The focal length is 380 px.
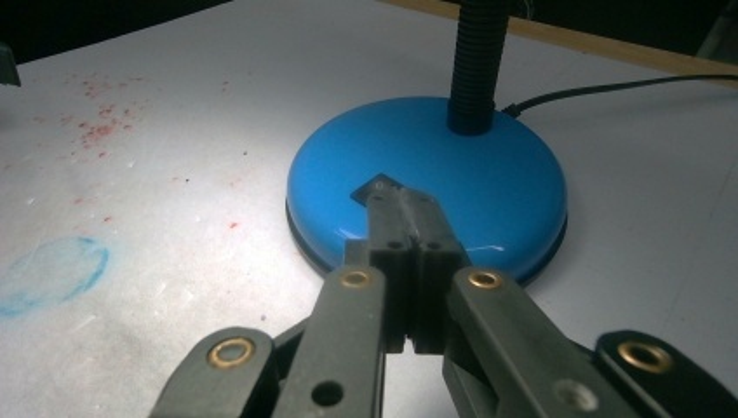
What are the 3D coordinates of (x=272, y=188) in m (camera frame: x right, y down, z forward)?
(-0.055, -0.011, 0.217)

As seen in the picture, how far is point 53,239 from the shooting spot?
0.645ft

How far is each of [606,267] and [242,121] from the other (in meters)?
0.240

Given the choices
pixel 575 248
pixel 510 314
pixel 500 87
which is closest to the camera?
pixel 510 314

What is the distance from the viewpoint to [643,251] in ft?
0.567

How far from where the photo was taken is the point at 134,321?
0.160 meters

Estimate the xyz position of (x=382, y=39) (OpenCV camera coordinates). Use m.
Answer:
(0.013, -0.166, 0.369)

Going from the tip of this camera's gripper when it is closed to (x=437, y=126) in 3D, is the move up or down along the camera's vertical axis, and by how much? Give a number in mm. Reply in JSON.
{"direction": "up", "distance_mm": 52}

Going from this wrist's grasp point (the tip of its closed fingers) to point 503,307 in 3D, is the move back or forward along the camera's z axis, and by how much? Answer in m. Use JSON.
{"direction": "back", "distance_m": 0.049}

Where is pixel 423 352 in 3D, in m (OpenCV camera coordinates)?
(0.012, 0.031, 0.080)

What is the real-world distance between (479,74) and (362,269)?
139mm

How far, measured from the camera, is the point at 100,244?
19.3 centimetres

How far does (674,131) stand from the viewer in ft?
0.776

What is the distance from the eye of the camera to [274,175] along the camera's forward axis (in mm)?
227

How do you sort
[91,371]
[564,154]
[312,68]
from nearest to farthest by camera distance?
[91,371] < [564,154] < [312,68]

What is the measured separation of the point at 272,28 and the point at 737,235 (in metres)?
0.409

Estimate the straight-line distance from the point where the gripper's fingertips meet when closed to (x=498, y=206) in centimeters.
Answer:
6.9

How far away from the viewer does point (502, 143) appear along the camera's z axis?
195mm

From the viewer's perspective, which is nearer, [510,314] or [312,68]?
[510,314]

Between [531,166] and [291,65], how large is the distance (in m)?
0.237

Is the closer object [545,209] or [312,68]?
[545,209]

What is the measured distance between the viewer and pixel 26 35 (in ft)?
1.392

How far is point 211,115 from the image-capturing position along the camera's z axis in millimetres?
279

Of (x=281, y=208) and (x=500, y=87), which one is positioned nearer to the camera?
(x=281, y=208)

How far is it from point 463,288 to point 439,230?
0.063 feet

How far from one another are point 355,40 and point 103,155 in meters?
0.239

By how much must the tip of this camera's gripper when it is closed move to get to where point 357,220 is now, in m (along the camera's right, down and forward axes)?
(-0.013, -0.002, 0.050)
